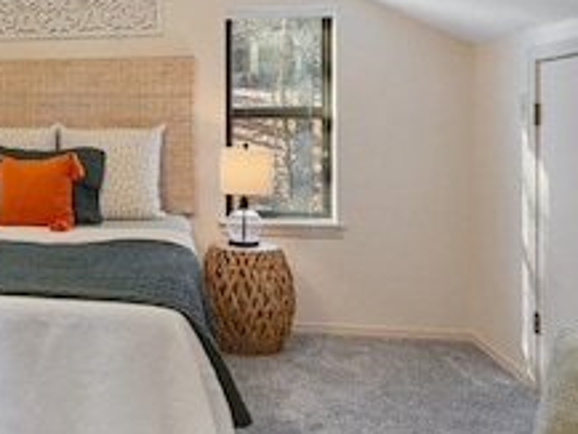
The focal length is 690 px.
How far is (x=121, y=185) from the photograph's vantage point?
3.56 meters

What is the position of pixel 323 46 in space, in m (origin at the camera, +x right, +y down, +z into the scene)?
(0.17, -0.99, 4.18)

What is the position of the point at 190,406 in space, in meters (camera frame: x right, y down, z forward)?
(-0.28, 0.49, 1.92)

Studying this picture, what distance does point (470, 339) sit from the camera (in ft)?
14.0

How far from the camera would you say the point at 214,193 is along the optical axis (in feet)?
13.3

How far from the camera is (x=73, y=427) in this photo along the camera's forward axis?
1.96 metres

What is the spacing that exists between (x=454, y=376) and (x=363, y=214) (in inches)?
36.6

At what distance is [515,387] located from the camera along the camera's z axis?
11.9ft

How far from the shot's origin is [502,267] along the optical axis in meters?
3.93

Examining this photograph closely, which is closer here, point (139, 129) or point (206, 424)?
point (206, 424)

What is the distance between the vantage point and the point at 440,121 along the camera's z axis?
163 inches

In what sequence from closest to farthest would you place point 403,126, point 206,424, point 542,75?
point 206,424 → point 542,75 → point 403,126

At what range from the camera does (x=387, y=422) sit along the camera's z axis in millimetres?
3081

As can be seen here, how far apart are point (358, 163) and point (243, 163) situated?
77 centimetres

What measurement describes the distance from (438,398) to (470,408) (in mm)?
130

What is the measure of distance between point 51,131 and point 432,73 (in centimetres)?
209

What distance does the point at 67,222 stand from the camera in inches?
126

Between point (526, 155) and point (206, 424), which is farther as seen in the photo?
point (526, 155)

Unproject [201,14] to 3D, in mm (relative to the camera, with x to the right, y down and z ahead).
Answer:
(-491, -1146, 3886)

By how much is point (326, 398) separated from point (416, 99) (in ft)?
5.68

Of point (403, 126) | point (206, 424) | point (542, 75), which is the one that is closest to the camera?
point (206, 424)

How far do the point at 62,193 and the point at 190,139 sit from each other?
3.08 ft

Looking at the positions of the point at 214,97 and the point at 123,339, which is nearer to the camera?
the point at 123,339
